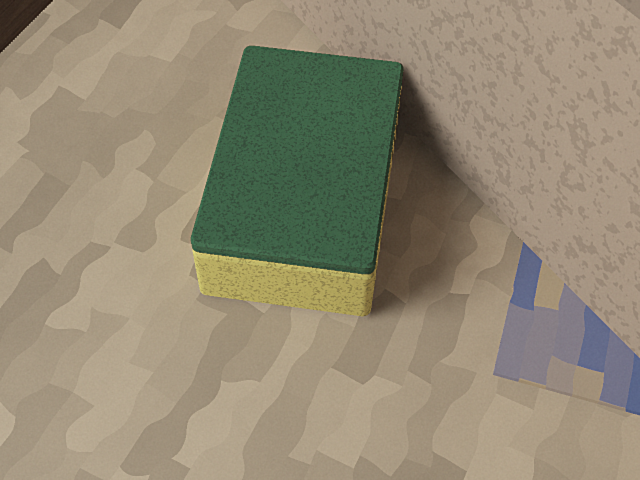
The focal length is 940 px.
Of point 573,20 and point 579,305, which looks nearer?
point 573,20

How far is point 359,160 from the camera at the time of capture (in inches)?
13.24

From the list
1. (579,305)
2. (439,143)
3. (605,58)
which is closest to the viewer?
(605,58)

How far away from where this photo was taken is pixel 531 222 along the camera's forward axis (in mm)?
345

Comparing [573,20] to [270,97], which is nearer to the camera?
[573,20]

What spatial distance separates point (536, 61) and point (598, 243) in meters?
0.066

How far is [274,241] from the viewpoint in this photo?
0.316 metres

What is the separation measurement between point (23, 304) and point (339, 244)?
0.390 ft

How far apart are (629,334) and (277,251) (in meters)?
0.126

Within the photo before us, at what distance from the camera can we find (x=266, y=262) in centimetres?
31.9

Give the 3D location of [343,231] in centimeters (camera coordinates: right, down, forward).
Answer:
(0.8, -0.3, 31.8)

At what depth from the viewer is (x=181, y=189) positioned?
372mm

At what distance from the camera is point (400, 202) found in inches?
14.53

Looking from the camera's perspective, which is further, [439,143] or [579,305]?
[439,143]

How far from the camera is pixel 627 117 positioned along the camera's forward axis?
0.899ft

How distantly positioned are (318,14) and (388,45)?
51 millimetres

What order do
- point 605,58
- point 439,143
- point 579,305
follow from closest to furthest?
point 605,58, point 579,305, point 439,143

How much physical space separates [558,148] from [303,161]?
3.47 inches

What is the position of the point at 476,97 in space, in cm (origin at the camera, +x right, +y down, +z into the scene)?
(5.6, -5.1, 33.6)

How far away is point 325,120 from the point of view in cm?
34.7

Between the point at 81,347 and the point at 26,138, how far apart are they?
103 mm

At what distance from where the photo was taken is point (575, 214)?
12.57 inches

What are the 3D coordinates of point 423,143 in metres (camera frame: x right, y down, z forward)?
(0.042, -0.040, 0.386)
